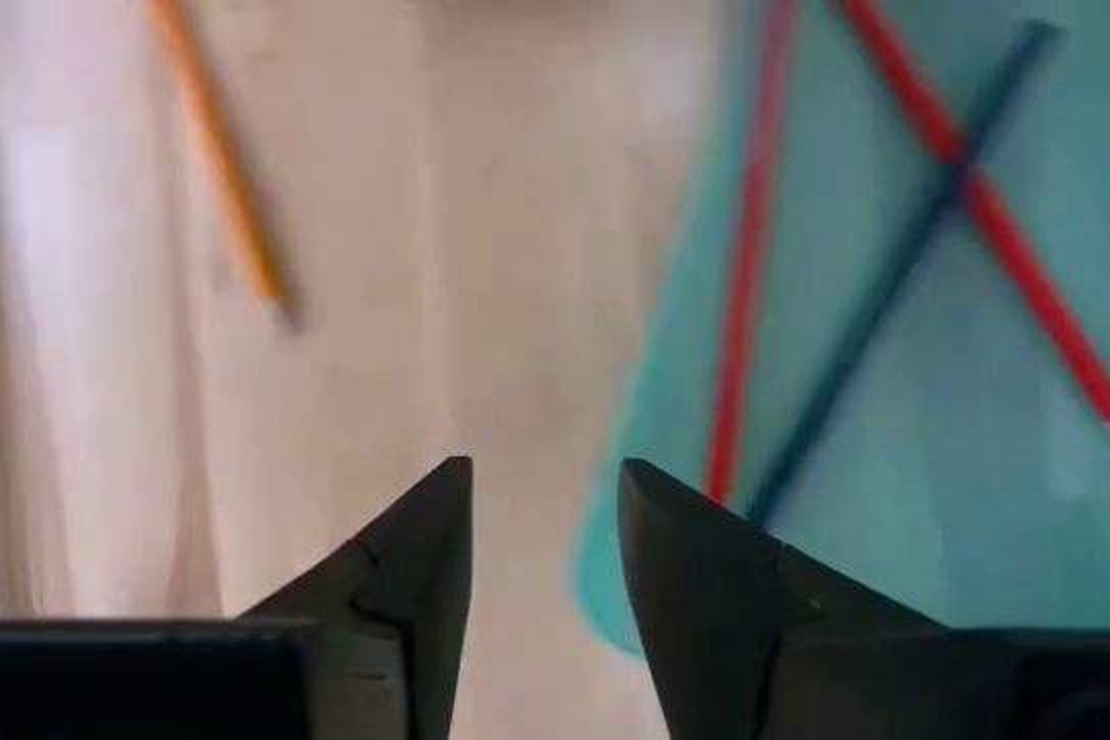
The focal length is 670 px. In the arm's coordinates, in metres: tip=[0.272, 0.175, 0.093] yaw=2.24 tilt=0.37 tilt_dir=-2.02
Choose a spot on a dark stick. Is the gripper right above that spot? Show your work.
Dark stick: pixel (893, 270)
Where the gripper would land: (582, 428)
Offset right in the picture ≈ 0.092 m
Offset up in the picture ≈ 0.048 m
Picture right, in the arm's axes = (cos(yaw), sin(yaw)) = (cos(2.24), sin(2.24)) = (-0.620, 0.784)
Picture up, in the arm's axes = (-sin(yaw), cos(yaw)) = (-0.784, -0.620)
Move = offset right × picture right + offset up × picture up = 0.092 × (-0.620, 0.784) + 0.048 × (-0.784, -0.620) = (-0.095, 0.042) m
Target = tip + move = (0.272, 0.175) + (-0.095, 0.042) = (0.177, 0.217) m
Distance to move = √((-0.095)² + 0.042²) = 0.104 m
Lined up (within 0.02 m)? 0.104 ≥ 0.02, so no
